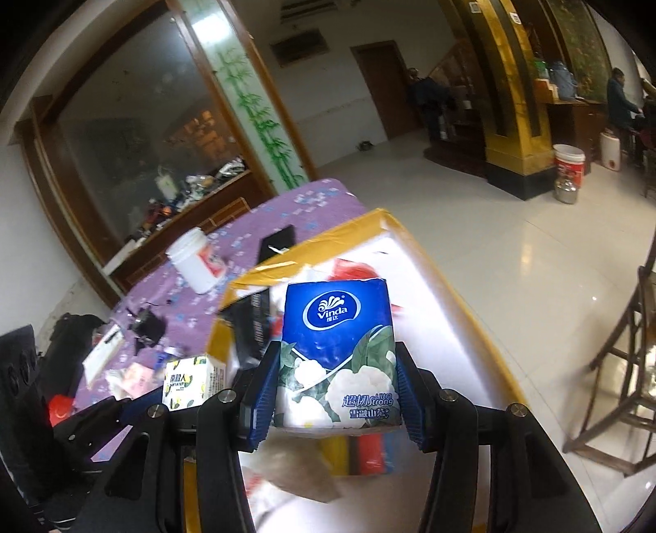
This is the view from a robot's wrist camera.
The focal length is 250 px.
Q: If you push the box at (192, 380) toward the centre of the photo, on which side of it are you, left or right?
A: left
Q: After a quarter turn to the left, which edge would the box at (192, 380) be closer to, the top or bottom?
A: bottom
